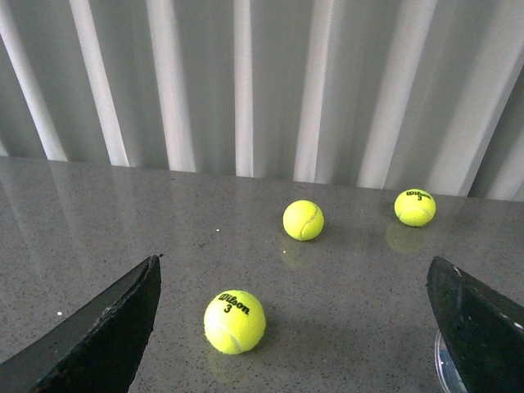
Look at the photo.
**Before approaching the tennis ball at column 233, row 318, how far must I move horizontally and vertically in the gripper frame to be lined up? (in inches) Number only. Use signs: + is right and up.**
-1.5, -8.2

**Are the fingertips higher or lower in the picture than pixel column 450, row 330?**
higher

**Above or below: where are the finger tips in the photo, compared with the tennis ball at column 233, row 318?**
above

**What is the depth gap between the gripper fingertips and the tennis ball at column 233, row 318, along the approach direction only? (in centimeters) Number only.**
15.7

